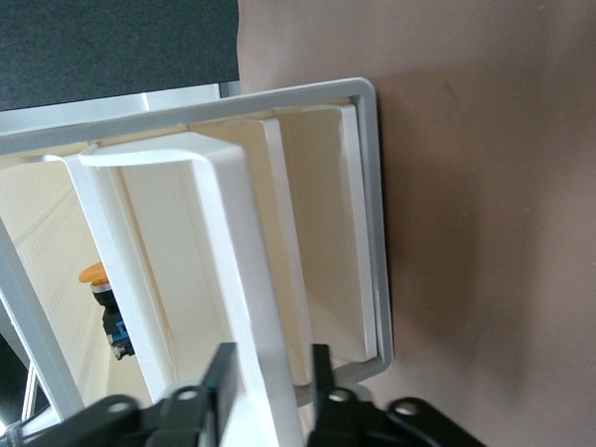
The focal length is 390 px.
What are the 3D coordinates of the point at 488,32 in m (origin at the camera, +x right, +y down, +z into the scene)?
(0.101, -0.101, 0.205)

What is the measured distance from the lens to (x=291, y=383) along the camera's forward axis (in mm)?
169

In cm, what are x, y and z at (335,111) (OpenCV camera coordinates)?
(3.0, -8.8, 30.8)

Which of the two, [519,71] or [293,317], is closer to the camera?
[519,71]

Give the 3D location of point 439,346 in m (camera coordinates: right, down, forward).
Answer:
(0.116, 0.100, 0.311)

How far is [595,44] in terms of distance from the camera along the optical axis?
0.525 feet

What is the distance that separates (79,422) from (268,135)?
22.7cm

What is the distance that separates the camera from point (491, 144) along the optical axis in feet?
0.72

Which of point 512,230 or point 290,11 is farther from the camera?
point 290,11

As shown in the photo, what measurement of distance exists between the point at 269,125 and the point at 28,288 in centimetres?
20.3

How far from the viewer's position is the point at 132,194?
0.26m

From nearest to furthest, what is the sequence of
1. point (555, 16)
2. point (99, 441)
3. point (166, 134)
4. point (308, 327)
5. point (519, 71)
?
point (99, 441) < point (555, 16) < point (519, 71) < point (166, 134) < point (308, 327)

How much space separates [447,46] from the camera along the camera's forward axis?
233 mm

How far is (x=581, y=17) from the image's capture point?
0.534 feet

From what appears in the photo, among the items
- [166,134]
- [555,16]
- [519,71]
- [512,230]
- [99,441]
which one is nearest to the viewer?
[99,441]

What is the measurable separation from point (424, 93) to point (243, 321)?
19.6cm

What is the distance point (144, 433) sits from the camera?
0.345 ft

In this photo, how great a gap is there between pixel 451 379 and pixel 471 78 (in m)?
0.23

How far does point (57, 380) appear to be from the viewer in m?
0.28

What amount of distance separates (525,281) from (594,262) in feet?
0.14

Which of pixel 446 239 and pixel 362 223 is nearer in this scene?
pixel 446 239

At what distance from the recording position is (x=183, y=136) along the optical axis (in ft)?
0.67

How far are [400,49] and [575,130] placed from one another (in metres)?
0.14
